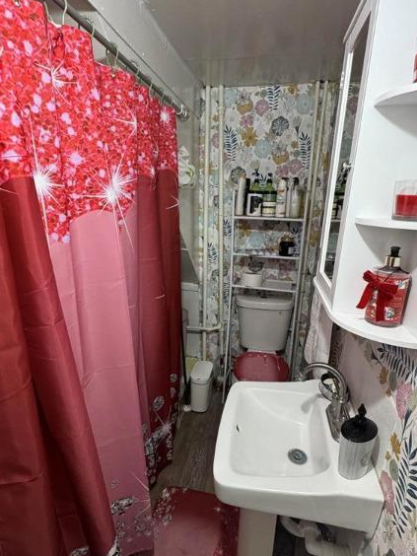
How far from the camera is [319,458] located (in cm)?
103

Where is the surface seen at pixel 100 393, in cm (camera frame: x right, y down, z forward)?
(-37, 40, 105)

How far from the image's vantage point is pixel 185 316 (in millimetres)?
2421

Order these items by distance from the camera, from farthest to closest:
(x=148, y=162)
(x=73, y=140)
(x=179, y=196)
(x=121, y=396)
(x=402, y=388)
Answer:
(x=179, y=196), (x=148, y=162), (x=121, y=396), (x=73, y=140), (x=402, y=388)

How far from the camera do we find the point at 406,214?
707 millimetres

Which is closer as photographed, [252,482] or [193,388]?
[252,482]

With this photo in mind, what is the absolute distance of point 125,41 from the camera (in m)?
1.20

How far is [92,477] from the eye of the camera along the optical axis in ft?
2.71

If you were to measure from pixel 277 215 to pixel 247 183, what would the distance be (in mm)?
306

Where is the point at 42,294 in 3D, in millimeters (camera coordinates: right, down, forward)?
(-378, 40, 708)

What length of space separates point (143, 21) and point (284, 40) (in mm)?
651

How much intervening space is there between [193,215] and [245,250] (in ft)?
1.54

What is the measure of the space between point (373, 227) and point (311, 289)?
4.83 ft

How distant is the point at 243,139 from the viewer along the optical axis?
7.26ft

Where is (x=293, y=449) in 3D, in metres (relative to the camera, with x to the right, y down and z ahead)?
(0.32, 0.66, 1.13)

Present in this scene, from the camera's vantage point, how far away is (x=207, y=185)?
2.26 meters

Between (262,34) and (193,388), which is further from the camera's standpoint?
(193,388)

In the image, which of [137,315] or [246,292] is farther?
[246,292]

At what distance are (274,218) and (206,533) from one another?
1.82m

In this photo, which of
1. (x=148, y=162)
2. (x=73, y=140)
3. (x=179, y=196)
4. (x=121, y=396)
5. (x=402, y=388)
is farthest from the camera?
(x=179, y=196)

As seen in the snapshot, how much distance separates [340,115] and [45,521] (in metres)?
1.42

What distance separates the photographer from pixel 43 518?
2.32ft

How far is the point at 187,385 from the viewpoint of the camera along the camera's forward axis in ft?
7.72
